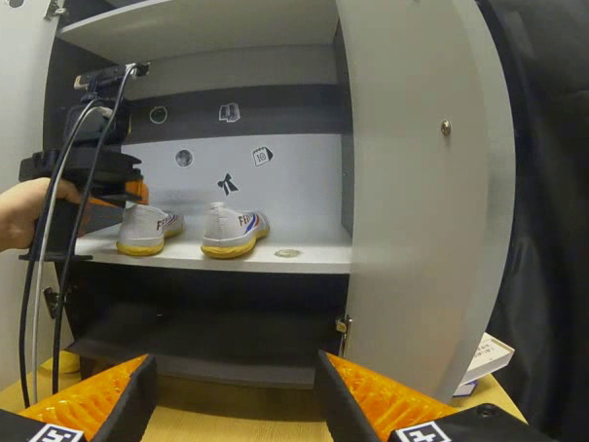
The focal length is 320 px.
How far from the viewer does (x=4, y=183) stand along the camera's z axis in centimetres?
28.5

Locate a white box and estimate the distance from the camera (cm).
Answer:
(483,355), 47.2 cm

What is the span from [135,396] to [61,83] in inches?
22.33

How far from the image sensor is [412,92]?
17.1 cm

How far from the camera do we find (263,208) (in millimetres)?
637

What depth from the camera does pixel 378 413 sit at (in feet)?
0.298

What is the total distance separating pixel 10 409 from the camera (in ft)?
0.865

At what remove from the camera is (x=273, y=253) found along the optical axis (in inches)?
16.61

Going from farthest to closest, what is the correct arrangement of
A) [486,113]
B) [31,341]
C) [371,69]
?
[31,341]
[371,69]
[486,113]

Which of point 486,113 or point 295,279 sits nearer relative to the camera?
point 486,113

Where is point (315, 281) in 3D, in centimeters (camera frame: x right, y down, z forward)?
(4.7, 14.2, 63.3)

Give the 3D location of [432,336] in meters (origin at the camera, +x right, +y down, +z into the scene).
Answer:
(0.079, 0.070, 0.149)

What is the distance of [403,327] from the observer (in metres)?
0.193

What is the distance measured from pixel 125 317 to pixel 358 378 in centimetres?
54.2

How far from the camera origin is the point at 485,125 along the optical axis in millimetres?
103

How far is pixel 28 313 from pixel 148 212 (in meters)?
0.276

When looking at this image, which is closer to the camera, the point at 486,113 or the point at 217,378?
the point at 486,113

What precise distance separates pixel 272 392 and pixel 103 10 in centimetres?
94.9
